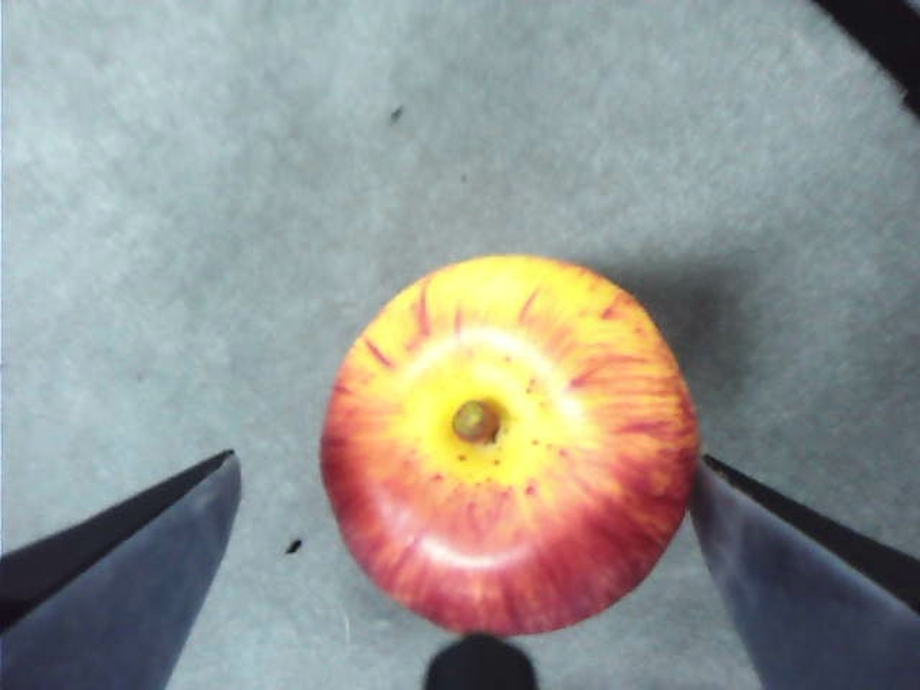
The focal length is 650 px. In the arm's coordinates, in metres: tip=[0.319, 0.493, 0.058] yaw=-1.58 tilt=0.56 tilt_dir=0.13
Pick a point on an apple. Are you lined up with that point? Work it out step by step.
Apple: pixel (508, 443)
Where the gripper would land: (470, 468)
Offset right in the image ≈ 0.008 m
Offset up in the image ≈ 0.004 m
Image right, in the arm's axes = (cos(yaw), sin(yaw)) = (cos(-1.58), sin(-1.58)) = (-0.009, -1.000)
Image up, in the arm's axes = (-sin(yaw), cos(yaw)) = (1.000, -0.009)
Move = offset right × image right + offset up × image up = 0.008 × (-0.009, -1.000) + 0.004 × (1.000, -0.009) = (0.004, -0.008) m
New position = tip + move = (0.319, 0.493) + (0.004, -0.008) = (0.323, 0.485) m
Length of the move = √(0.004² + (-0.008)²) = 0.009 m
Lined up (within 0.02 m)? 0.009 < 0.02, so yes
